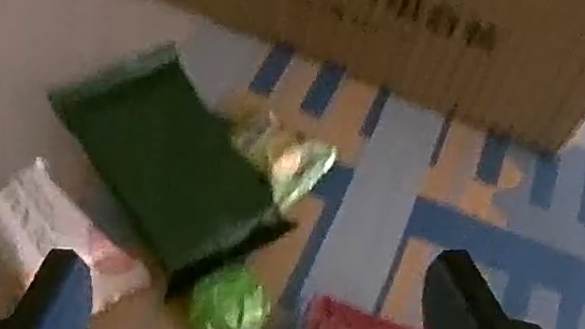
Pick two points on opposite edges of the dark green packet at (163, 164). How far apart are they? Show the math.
True span ~ 4.9 cm
Edge pixels: (113, 195), (227, 126)
Span in the image = sqrt((227 - 113)**2 + (195 - 126)**2) = 133 px
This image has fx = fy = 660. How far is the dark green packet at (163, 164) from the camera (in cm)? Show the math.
Depth = focal length * true span / span in the image = 660 * 4.9 / 133 = 24.3 cm
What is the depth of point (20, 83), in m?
0.270
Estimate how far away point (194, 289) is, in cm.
20.6
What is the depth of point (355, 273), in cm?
22.3
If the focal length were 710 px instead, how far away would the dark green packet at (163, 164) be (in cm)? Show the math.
Depth = focal length * true span / span in the image = 710 * 4.9 / 133 = 26.2 cm
